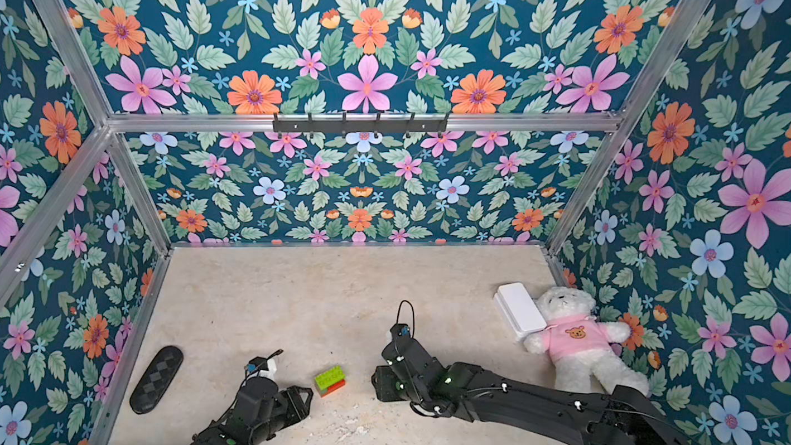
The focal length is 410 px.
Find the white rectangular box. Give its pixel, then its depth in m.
(517, 306), 1.034 m
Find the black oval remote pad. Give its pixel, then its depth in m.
(167, 362), 0.951 m
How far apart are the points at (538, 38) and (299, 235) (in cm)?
75.1
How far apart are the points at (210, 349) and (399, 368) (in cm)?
53.5
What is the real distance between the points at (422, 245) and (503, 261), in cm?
23.7
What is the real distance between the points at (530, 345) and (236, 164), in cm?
85.1
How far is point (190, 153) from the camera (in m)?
1.020
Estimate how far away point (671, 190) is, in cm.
83.7
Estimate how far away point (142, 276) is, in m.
1.164
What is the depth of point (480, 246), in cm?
124.1
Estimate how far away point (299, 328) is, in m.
1.040
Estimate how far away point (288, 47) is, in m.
0.830
